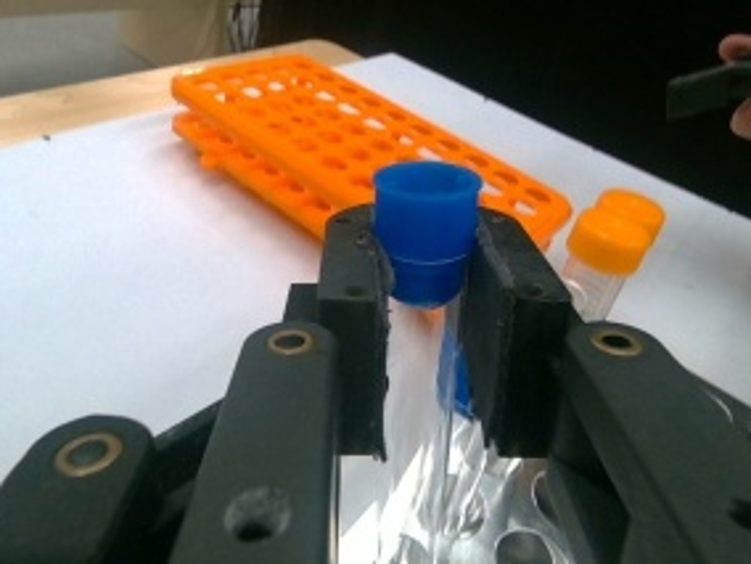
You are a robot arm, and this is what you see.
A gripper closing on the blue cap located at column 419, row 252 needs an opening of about 17 mm.
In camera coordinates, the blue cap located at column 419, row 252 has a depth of 97 mm.
